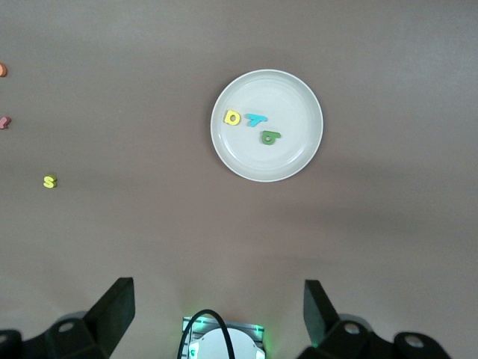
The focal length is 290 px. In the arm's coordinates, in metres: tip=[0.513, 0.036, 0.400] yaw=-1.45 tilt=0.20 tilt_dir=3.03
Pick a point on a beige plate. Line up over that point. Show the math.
Beige plate: at (288, 93)
Spot straight below the gripper: (242, 147)
Error right in the image ≈ 0.082 m
Error up in the image ≈ 0.096 m
Image right, in the arm's axes = (cos(yaw), sin(yaw)) = (cos(-1.45), sin(-1.45)) = (0.121, -0.993)
Image up, in the arm's axes = (-sin(yaw), cos(yaw)) = (0.993, 0.121)
Move = error right × image right + error up × image up = 0.082 × (0.121, -0.993) + 0.096 × (0.993, 0.121) = (0.105, -0.070) m
Target = tip + move = (0.513, 0.036) + (0.105, -0.070) = (0.618, -0.034) m
Distance to move = √(0.105² + (-0.070)²) = 0.126 m
Already lined up (within 0.02 m)? 0.126 ≥ 0.02, so no
